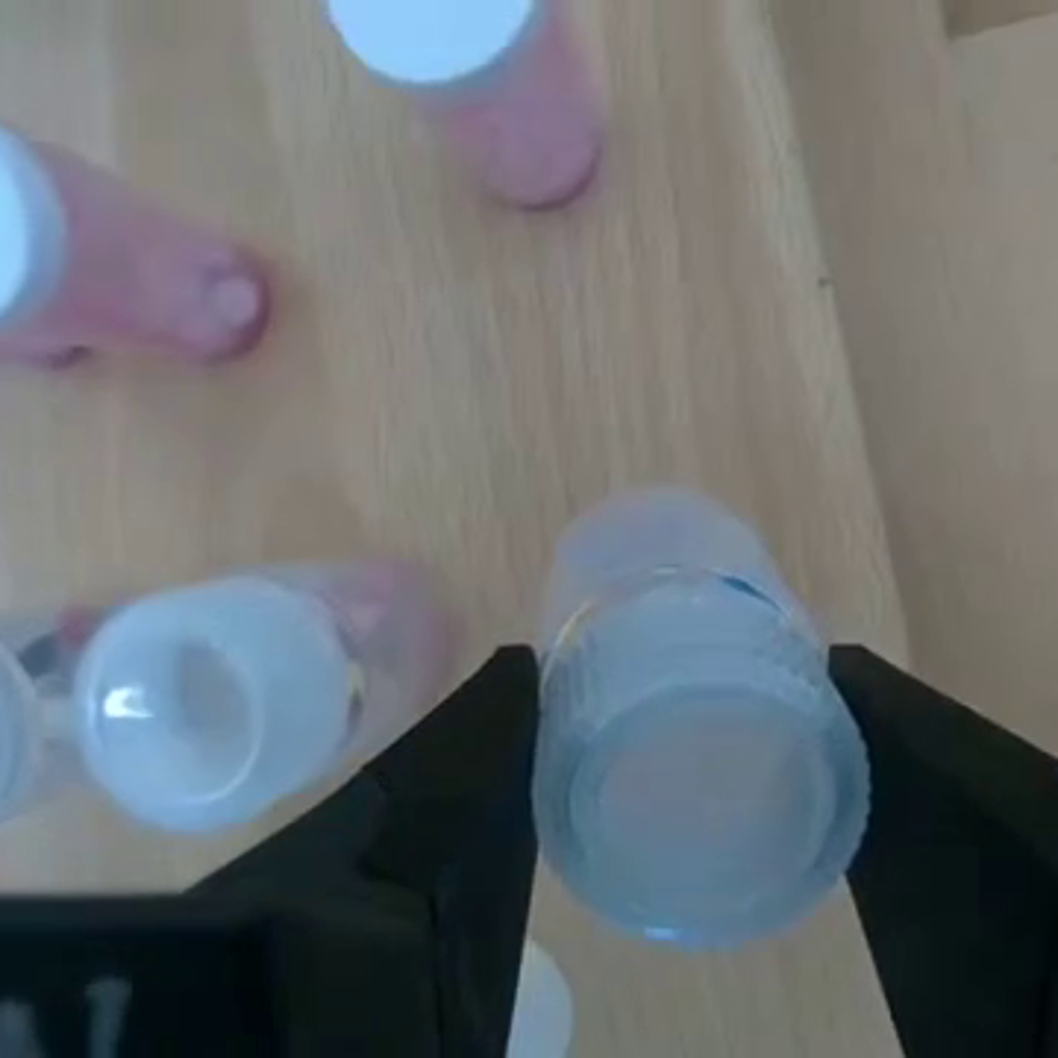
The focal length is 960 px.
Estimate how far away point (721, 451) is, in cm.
17.0
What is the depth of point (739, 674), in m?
0.086
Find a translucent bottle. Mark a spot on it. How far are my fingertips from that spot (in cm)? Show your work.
Where the fingertips would meet: pixel (692, 693), depth ≈ 10.9 cm
Translucent bottle: pixel (703, 768), depth ≈ 8.7 cm
Forward = object depth - fingertip depth = 8.7 - 10.9 = -2.2 cm
Right of the fingertips ≈ -0.1 cm
Down from the fingertips ≈ 0.3 cm
Straight-line distance = √(forward² + right² + down²) = √((-2.2)² + (-0.1)² + 0.3²) = 2.2 cm
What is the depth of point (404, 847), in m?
0.063
